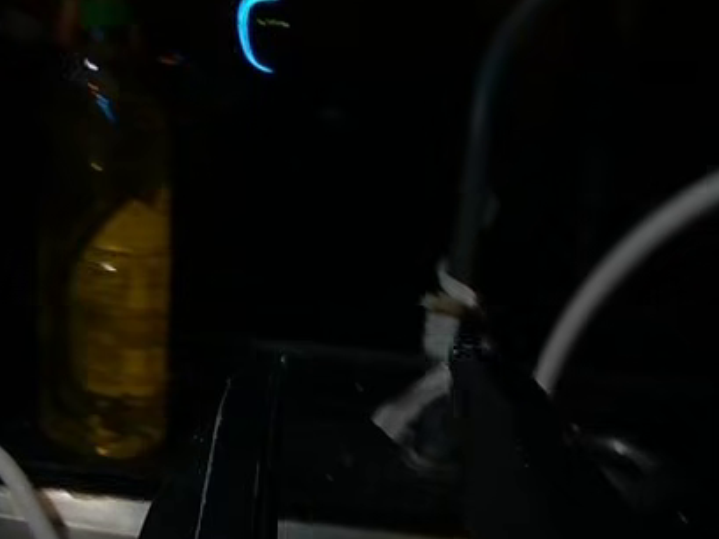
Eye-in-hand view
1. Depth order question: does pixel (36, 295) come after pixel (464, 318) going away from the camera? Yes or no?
yes
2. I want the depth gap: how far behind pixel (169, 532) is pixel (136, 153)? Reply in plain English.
Along the optical axis, pixel (136, 153) is offset behind pixel (169, 532) by 321 mm.
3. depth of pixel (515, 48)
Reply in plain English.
The camera sees pixel (515, 48) at a depth of 372 mm.
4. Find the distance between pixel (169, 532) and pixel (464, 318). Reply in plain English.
A straight line from pixel (169, 532) to pixel (464, 318) would be 313 mm long.
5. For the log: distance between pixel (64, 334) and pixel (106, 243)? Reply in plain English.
The direct distance between pixel (64, 334) and pixel (106, 243) works out to 66 mm.
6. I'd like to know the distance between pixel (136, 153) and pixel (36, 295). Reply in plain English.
The Euclidean distance from pixel (136, 153) to pixel (36, 295) measures 126 mm.
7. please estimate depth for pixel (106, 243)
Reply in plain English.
The picture puts pixel (106, 243) at a depth of 411 mm.
